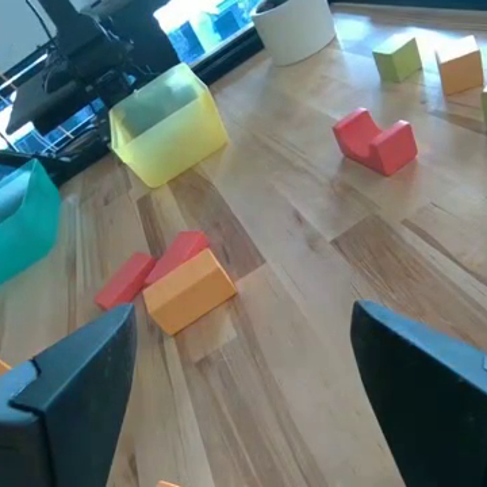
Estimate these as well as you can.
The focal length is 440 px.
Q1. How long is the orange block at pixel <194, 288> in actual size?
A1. 6.1 centimetres end to end.

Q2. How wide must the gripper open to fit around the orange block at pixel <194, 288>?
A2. Probably around 3.8 centimetres.

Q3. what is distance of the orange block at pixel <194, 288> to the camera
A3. About 31.3 centimetres from the camera.

